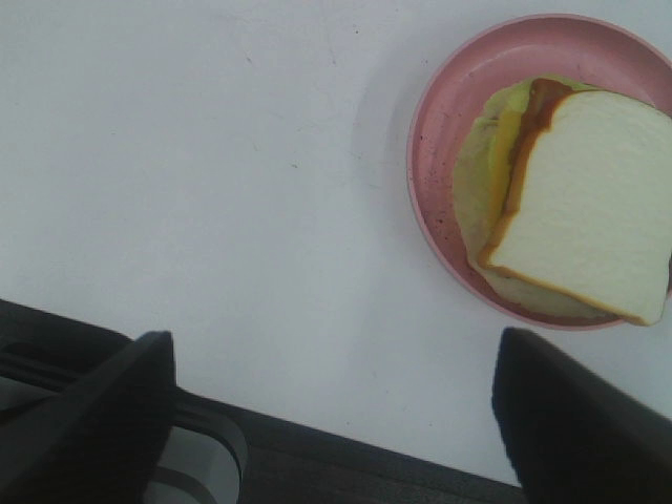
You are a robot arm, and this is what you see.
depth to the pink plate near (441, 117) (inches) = 14
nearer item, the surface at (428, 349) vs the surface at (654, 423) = surface at (654, 423)
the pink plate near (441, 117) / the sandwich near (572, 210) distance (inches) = 4
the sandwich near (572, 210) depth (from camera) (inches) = 13
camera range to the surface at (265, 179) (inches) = 14
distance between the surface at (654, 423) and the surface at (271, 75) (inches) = 13
